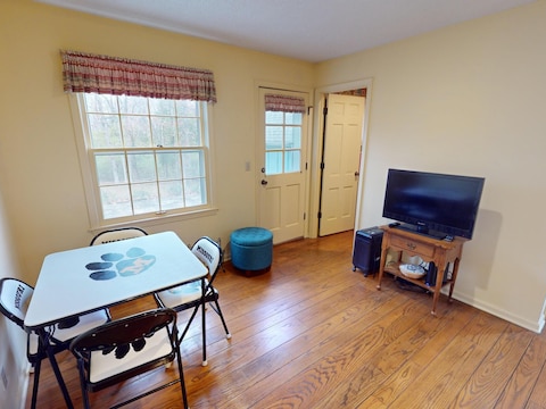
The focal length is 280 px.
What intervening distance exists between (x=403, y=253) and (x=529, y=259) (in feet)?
3.35

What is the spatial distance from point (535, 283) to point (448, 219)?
766mm

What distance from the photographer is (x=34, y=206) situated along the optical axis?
2181 mm

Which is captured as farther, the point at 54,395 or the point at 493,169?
the point at 493,169

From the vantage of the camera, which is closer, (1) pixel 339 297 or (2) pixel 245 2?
(2) pixel 245 2

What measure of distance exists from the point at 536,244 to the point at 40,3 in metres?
4.09

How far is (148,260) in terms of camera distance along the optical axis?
179cm

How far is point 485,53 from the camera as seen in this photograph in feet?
7.45

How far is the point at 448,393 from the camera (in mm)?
1714

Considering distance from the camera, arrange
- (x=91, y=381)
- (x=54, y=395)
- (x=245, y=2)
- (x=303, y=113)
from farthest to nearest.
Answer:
(x=303, y=113) → (x=245, y=2) → (x=54, y=395) → (x=91, y=381)

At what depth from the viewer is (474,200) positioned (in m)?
2.22

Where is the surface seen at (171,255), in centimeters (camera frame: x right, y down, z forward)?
(-69, 34, 187)

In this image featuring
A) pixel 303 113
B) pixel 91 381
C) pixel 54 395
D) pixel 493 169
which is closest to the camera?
pixel 91 381

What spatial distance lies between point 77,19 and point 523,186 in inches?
144

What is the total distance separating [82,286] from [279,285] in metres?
1.81

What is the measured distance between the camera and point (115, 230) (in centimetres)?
230

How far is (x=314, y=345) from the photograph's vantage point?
2.06 meters

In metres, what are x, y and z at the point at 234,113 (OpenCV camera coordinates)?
(-0.43, -1.02, 3.10)

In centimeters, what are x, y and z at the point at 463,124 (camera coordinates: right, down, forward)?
(162, -69, 246)

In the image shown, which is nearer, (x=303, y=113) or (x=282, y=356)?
(x=282, y=356)

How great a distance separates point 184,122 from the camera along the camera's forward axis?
2827 mm

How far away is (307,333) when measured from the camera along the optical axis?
2.19m

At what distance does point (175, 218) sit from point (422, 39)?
2.91 metres
